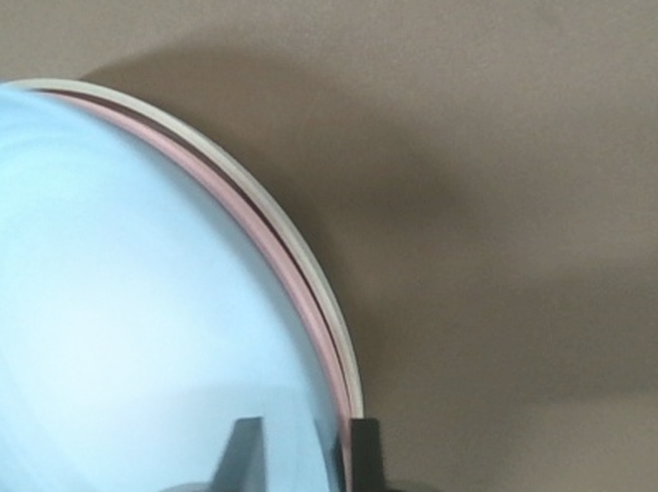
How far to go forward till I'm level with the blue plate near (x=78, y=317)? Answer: around 5.4cm
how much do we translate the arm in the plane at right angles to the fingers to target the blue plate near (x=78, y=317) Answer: 7.9cm left, 2.2cm up
